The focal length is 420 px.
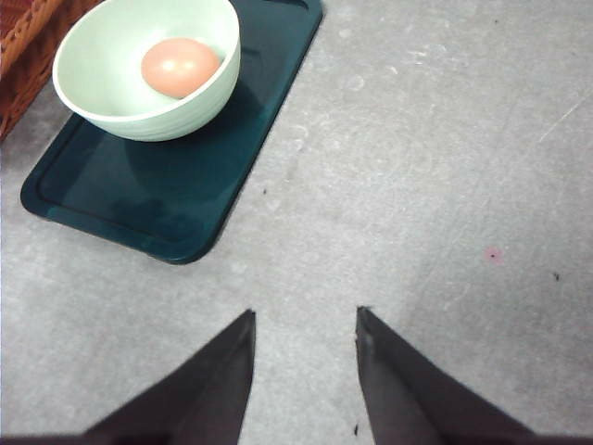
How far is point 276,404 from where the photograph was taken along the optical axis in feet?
0.80

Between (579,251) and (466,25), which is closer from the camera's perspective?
(579,251)

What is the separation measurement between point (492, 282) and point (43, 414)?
0.29 m

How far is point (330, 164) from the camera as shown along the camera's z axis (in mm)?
308

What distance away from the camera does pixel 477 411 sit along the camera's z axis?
72 mm

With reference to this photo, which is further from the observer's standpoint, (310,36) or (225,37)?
(310,36)

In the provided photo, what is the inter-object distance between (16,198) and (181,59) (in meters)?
0.17

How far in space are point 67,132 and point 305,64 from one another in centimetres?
20.4

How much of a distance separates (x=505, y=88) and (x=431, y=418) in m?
0.31

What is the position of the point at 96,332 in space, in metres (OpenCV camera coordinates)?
(-0.135, 0.072, 0.275)

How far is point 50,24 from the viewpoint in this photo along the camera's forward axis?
0.35 metres

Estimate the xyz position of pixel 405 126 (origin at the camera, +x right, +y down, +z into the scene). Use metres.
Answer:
(0.075, -0.071, 0.314)

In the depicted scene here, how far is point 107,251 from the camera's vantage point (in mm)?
299

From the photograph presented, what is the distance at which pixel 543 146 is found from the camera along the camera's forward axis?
29.3 centimetres

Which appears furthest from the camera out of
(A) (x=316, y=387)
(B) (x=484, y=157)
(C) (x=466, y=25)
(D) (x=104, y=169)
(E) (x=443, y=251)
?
(C) (x=466, y=25)

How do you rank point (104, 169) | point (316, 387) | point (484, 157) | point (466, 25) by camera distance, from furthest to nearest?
point (466, 25)
point (104, 169)
point (484, 157)
point (316, 387)

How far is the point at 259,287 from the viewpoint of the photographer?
0.27m

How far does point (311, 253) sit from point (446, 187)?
0.338ft

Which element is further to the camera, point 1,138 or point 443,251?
point 1,138

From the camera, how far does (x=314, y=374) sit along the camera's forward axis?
9.76 inches

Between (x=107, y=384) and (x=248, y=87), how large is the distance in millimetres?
239

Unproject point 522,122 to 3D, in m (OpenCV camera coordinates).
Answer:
(0.156, -0.071, 0.303)

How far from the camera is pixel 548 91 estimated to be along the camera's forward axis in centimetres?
31.2
